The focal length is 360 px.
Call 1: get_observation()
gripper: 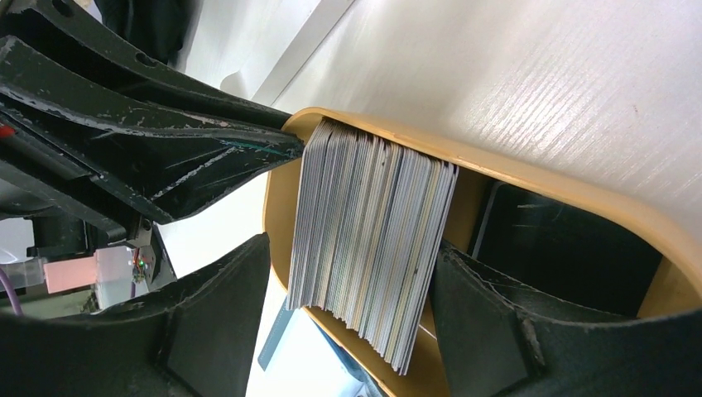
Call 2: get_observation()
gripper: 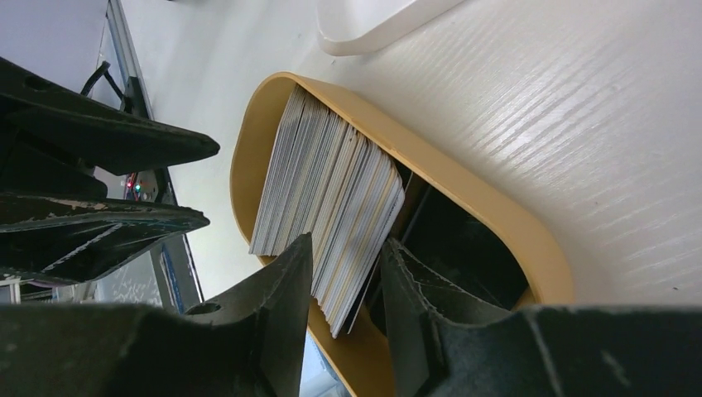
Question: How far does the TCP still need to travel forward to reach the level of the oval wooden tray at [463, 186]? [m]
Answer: 0.005

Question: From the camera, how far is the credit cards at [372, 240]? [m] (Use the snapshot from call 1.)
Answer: 0.148

